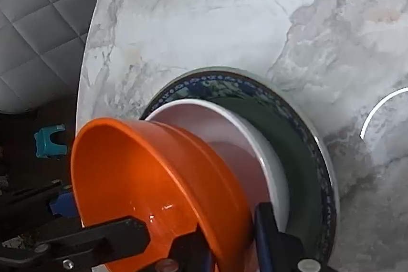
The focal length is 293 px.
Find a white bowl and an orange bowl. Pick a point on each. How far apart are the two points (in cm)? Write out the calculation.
White bowl: pixel (232, 139), depth ≈ 16.6 cm
Orange bowl: pixel (156, 182), depth ≈ 16.7 cm
Difference in the image plane ≈ 5.1 cm
Depth difference = 16.7 − 16.6 = 0.1 cm
Straight-line distance = √(difference in the image plane² + depth difference²) = √(5.1² + 0.1²) = 5.1 cm
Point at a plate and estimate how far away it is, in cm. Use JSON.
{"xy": [302, 158], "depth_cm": 13.2}
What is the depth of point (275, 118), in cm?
14.3
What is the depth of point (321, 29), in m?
0.17
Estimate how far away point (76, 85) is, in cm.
56.7
